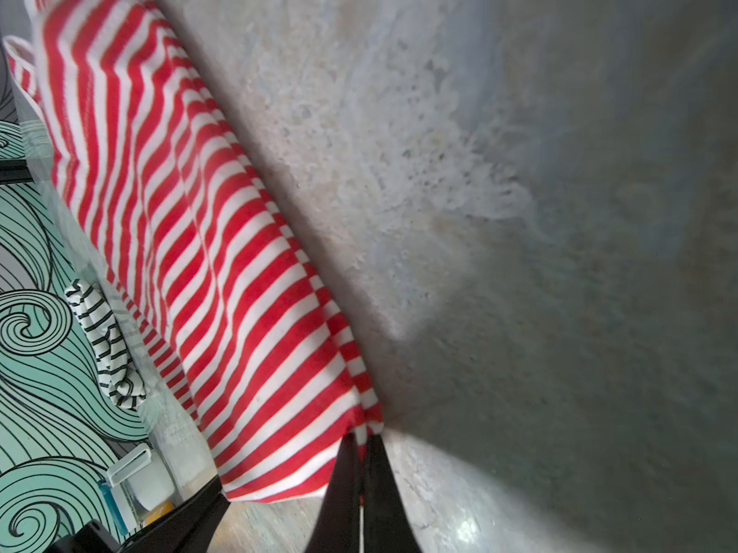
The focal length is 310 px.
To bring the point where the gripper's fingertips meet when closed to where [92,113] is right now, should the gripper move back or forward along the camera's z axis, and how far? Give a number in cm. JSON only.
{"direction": "forward", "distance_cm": 3.9}

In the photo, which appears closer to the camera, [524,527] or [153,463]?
[524,527]

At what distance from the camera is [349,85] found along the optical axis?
73 millimetres

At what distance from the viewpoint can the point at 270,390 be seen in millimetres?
106

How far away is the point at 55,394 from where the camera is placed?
21.35 inches

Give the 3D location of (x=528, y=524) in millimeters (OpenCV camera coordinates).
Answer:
(40, 58, 80)

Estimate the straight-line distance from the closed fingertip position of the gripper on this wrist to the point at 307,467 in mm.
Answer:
24

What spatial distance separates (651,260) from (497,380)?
0.121 ft

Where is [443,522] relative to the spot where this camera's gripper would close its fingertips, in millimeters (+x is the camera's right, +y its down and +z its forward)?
(28, 24, 6)

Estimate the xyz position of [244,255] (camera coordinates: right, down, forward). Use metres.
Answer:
(-0.041, -0.006, 0.100)

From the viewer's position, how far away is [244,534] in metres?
0.29

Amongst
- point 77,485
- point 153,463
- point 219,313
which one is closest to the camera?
point 219,313

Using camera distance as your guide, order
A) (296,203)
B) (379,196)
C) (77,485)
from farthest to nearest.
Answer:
(77,485), (296,203), (379,196)

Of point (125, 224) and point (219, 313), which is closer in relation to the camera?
point (219, 313)

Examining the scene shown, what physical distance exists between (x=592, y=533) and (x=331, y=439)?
0.07 meters

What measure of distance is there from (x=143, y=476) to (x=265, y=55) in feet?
2.07

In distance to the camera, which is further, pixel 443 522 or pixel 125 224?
pixel 125 224

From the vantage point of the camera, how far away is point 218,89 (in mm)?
102

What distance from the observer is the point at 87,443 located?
0.56 meters

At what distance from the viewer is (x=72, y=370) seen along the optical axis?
0.56 metres

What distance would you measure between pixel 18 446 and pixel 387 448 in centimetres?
73.8

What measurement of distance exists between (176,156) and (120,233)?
0.296 ft

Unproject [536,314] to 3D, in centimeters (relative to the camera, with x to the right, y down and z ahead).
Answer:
(3.3, 0.7, 6.3)

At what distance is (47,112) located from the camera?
0.508 ft

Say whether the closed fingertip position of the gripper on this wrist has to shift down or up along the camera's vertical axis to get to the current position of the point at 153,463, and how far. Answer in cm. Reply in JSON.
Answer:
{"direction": "down", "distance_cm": 23.9}

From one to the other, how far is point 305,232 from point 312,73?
0.137 feet

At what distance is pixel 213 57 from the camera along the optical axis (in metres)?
0.10
